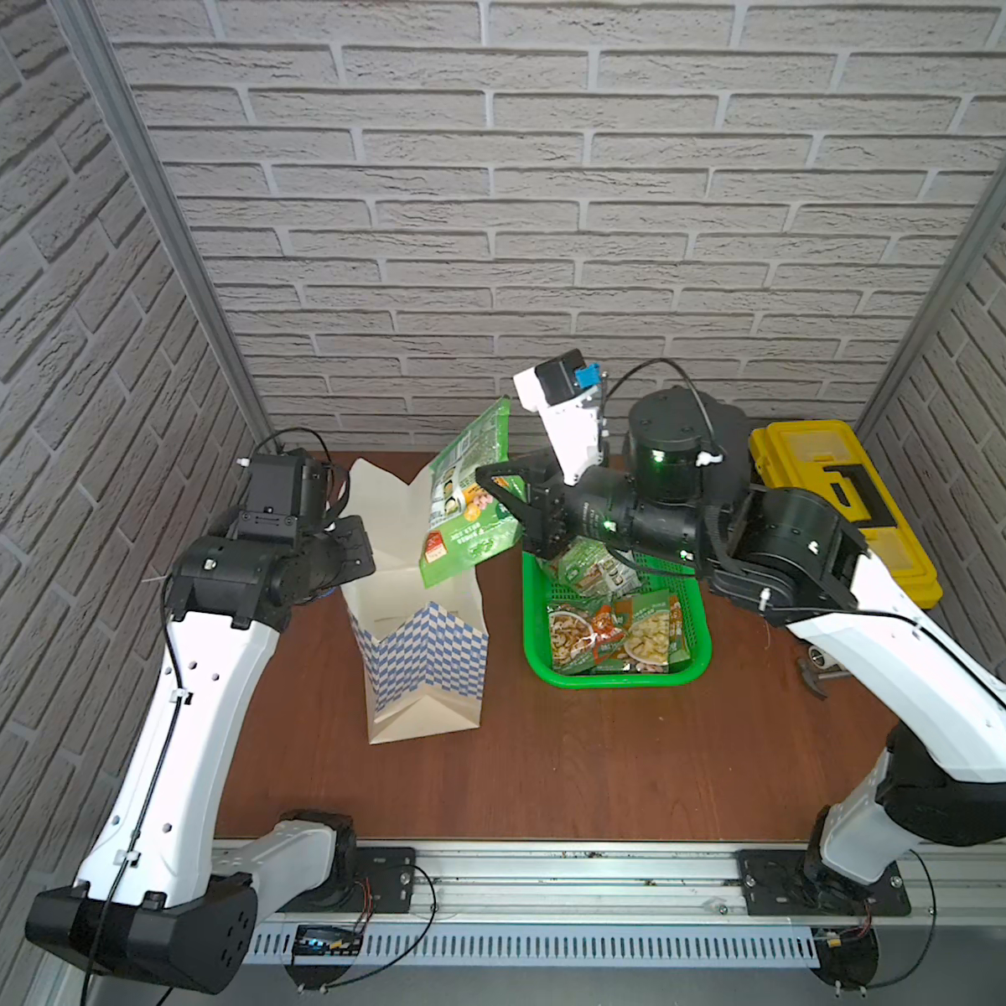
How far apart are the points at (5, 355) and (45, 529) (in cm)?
19.0
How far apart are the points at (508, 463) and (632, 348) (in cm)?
65.5
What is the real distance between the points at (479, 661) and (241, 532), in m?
0.305
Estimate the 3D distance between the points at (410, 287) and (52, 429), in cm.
53.4
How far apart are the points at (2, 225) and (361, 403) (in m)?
0.607
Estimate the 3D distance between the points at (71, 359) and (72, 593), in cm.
27.8
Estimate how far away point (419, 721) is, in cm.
80.9
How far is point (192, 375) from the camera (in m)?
0.981
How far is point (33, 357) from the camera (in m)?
0.658
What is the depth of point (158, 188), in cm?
84.8
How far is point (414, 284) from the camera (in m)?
0.989
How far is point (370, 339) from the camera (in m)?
1.069
